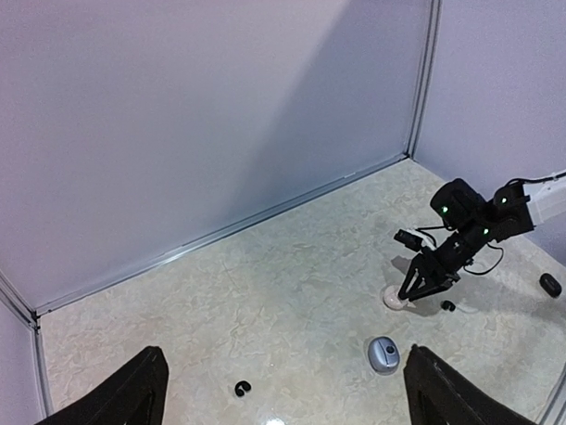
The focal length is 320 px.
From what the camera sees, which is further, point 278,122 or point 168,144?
point 278,122

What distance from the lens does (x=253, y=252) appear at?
0.666 metres

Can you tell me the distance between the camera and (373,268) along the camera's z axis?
0.628 metres

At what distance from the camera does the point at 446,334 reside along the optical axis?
0.499 m

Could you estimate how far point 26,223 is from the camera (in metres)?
0.445

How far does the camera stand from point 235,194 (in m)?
0.701

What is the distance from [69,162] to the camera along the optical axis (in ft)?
1.465

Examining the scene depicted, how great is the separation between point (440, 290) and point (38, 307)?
83.6 cm

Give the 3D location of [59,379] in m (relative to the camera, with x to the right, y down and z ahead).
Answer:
(-0.404, 0.304, 0.420)

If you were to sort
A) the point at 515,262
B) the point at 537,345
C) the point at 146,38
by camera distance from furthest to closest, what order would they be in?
the point at 515,262 > the point at 537,345 > the point at 146,38

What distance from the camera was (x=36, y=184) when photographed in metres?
0.426

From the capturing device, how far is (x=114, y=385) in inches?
2.62

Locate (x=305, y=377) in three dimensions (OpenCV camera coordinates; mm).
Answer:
(35, 264, 460)

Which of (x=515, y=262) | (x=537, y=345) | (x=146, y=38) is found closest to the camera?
(x=146, y=38)

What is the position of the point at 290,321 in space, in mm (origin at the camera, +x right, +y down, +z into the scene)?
(13, 193, 540)

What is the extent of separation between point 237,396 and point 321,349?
16.0 centimetres

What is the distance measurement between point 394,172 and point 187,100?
631 millimetres

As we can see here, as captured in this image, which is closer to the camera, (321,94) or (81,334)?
(81,334)

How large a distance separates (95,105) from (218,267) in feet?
1.279

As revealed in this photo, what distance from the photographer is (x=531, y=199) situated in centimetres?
36.9

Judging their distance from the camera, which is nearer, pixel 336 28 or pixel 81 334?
pixel 81 334

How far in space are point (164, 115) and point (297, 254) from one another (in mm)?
383

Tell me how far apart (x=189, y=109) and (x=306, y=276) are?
387 mm
